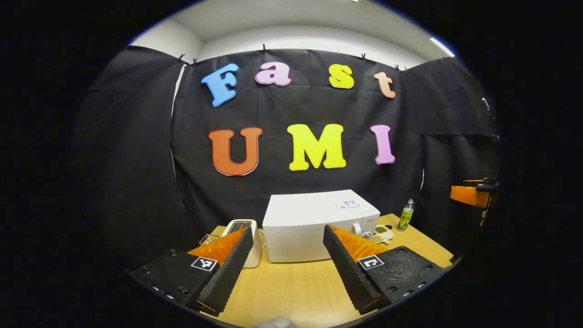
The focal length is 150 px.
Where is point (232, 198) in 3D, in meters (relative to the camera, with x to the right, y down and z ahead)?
(-0.325, 0.204, 0.771)

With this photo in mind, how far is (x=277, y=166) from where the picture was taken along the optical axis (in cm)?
80.0

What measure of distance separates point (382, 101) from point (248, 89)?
35.46 inches

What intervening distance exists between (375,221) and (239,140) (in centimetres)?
76.7

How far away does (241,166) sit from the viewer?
76.8 cm

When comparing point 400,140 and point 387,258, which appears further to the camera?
point 400,140

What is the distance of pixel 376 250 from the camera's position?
0.260 feet

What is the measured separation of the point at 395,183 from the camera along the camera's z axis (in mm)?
818

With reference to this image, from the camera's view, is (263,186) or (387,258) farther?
(263,186)

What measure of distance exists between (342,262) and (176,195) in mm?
905

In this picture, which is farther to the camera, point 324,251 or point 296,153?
point 296,153

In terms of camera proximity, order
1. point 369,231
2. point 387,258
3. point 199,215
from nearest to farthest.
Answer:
point 387,258 < point 369,231 < point 199,215

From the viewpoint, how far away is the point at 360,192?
0.838m

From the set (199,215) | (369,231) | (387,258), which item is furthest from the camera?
(199,215)

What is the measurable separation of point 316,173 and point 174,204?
0.874 meters

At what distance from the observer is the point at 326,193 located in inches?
25.46

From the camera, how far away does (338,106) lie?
0.799 meters

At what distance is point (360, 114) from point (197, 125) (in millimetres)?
1006

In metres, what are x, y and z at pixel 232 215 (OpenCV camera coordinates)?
(-0.337, 0.326, 0.775)

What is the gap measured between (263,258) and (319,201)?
1.191 feet

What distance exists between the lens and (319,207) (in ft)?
1.644

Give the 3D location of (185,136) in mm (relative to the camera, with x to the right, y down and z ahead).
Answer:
(-617, -202, 685)

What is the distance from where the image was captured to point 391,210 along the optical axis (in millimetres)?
837
